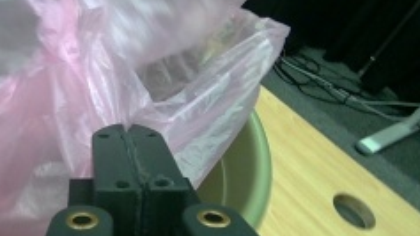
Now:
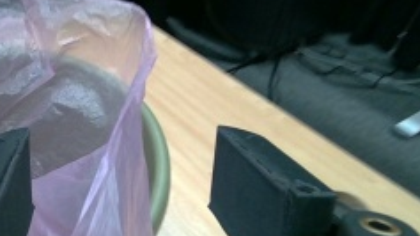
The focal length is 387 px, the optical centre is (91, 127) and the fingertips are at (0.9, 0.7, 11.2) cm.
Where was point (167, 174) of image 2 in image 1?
[267, 152]
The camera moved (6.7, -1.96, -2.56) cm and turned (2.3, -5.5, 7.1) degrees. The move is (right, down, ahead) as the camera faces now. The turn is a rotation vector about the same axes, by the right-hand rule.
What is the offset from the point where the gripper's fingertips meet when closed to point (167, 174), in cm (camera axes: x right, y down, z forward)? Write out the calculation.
Match in image 1: (267, 152)
Lens distortion: small
With the camera's turn undone = (267, 152) rotated by (-2.3, 5.5, -7.1) degrees = (317, 144)
Parallax in x = 317 − 167 = 150 px
Pixels from centre = 317 − 91 = 226 px
Depth = (focal length × move right − pixels from centre × move ahead) / parallax = (387 × 6.7 − 226 × (-2.56)) / 150 = (2592.9 − (-578.56)) / 150 = 3171.46 / 150 = 21.1 cm
Right of the camera = (x − centre x) × depth / focal length = (167 − 91) × 21.1 / 387 = 4.1 cm
Down from the camera = (y − centre y) × depth / focal length = (174 − 127) × 21.1 / 387 = 2.6 cm
Offset = (right, down, depth) − fingertips = (4.1, 2.6, 21.1) − (0.9, 0.7, 11.2) = (3.2, 1.9, 9.9) cm
Between the fingers? no
